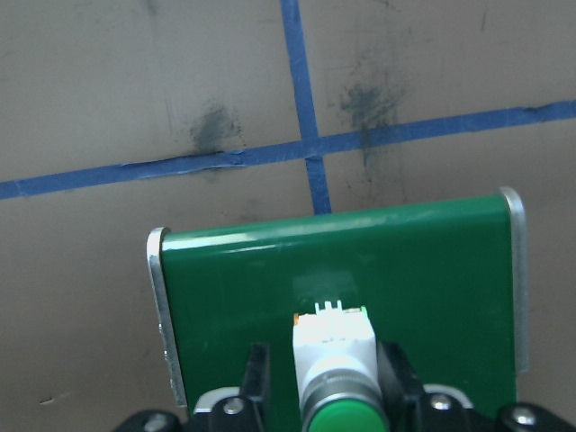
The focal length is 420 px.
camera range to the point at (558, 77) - 23.2 centimetres.
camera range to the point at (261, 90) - 23.4 centimetres.
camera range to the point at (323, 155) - 24.0 centimetres.
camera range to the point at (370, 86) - 23.4 centimetres.
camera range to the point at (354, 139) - 23.9 centimetres.
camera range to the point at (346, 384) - 12.5 centimetres.
